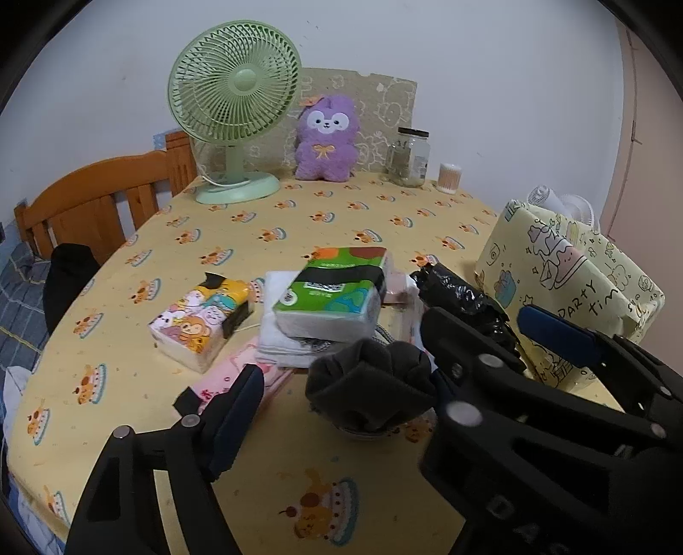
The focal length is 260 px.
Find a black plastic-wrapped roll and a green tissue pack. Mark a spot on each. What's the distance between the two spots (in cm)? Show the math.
Black plastic-wrapped roll: at (465, 299), depth ≈ 15.6 cm
Green tissue pack: at (331, 294), depth ≈ 14.5 cm
Gap in the image plane ≈ 8.5 cm
Depth gap = 15.6 − 14.5 = 1.1 cm
Distance = √(gap in the image plane² + depth gap²) = √(8.5² + 1.1²) = 8.6 cm
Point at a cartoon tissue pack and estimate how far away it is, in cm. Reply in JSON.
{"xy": [199, 322], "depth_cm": 15.6}
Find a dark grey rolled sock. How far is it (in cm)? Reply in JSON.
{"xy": [369, 390], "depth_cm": 9.3}
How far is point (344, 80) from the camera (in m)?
0.477
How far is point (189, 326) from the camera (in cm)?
15.2
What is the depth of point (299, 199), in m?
0.428
